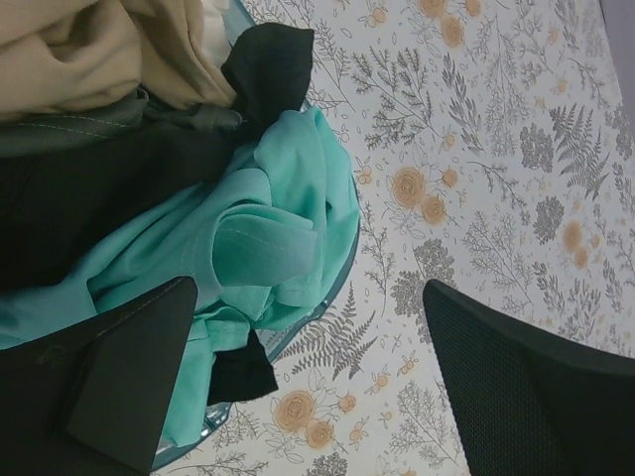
The distance from the fingertips to the teal cloth at (263, 240) is 2.9 cm.
